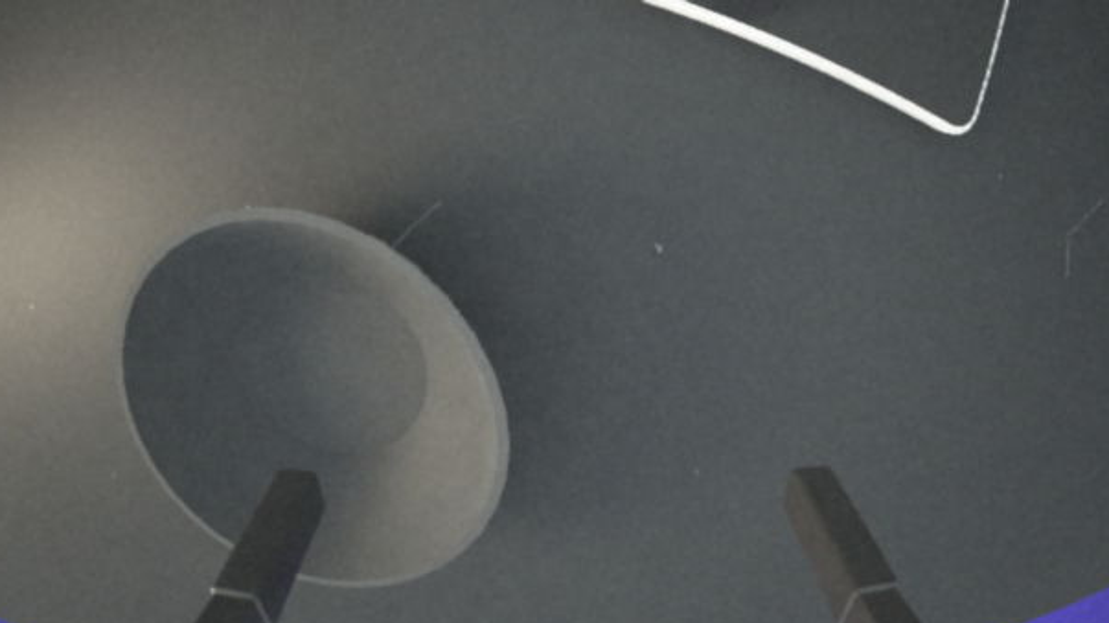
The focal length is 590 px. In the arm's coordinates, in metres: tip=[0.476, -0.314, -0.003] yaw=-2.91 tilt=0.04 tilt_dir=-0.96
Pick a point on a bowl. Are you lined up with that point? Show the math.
Bowl: at (313, 390)
Spot straight below the gripper: (556, 292)
Offset right in the image ≈ -0.082 m
Offset up in the image ≈ -0.032 m
Image right, in the arm's axes = (cos(yaw), sin(yaw)) = (cos(-2.91), sin(-2.91)) = (-0.973, -0.230)
Image up, in the arm's axes = (-sin(yaw), cos(yaw)) = (0.230, -0.973)
Move = offset right × image right + offset up × image up = -0.082 × (-0.973, -0.230) + (-0.032) × (0.230, -0.973) = (0.072, 0.050) m
Goal = tip + move = (0.476, -0.314) + (0.072, 0.050) = (0.548, -0.264) m
Length of the move = √(0.072² + 0.050²) = 0.088 m
Lined up (within 0.02 m)? 0.088 ≥ 0.02, so no
